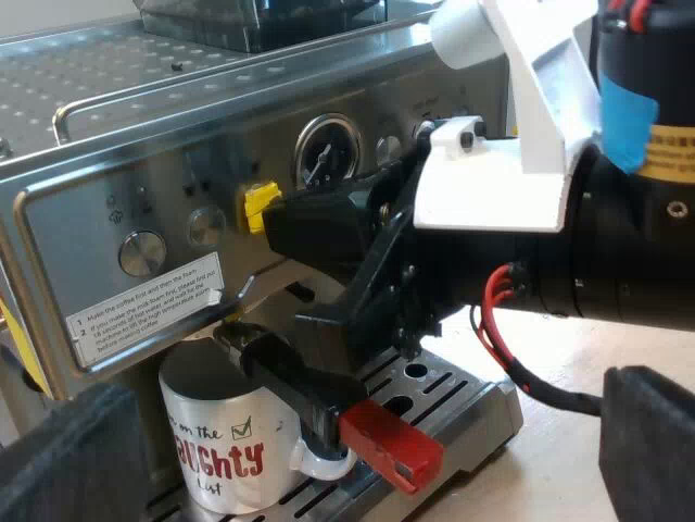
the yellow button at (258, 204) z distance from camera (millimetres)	300
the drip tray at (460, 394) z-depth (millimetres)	508
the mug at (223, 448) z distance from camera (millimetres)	396
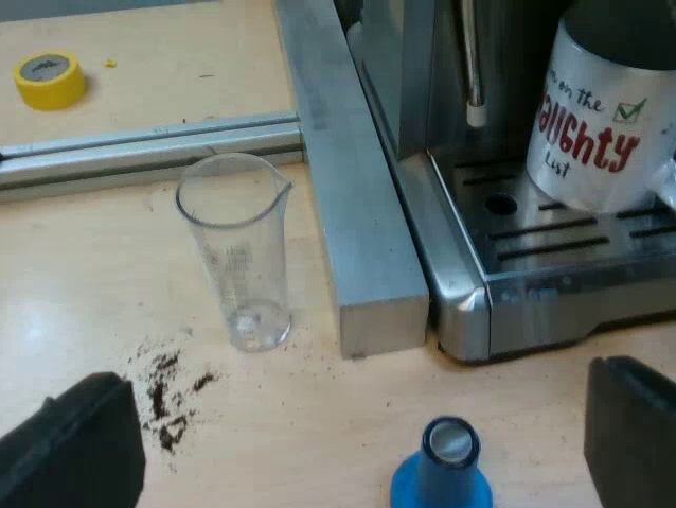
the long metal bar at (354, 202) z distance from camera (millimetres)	403
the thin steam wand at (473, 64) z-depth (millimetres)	378
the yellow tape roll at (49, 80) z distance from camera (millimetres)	548
